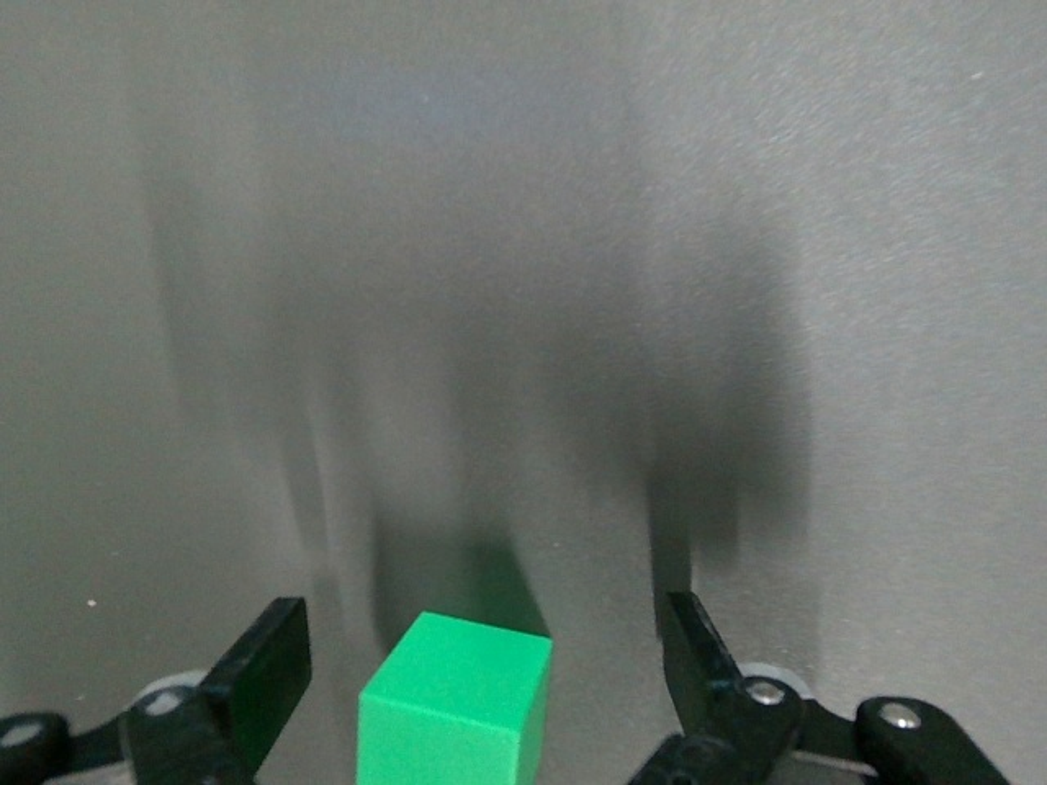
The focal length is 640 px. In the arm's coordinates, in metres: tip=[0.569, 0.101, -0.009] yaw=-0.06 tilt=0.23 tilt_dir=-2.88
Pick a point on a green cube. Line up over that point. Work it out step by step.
Green cube: at (455, 713)
Going straight down, the gripper lands at: (488, 639)
Error right in the picture: about 0.004 m
Error up in the picture: about 0.004 m
Picture right, in the arm's axes = (cos(yaw), sin(yaw)) = (cos(-0.06), sin(-0.06)) = (0.998, -0.060)
Picture up, in the arm's axes = (-sin(yaw), cos(yaw)) = (0.060, 0.998)
Move = error right * picture right + error up * picture up = 0.004 * (0.998, -0.060) + 0.004 * (0.060, 0.998) = (0.004, 0.004) m
Target = tip + move = (0.569, 0.101) + (0.004, 0.004) = (0.573, 0.105) m
Length of the move = sqrt(0.004^2 + 0.004^2) = 0.006 m
Lined up already (within 0.02 m)? 0.006 < 0.02, so yes
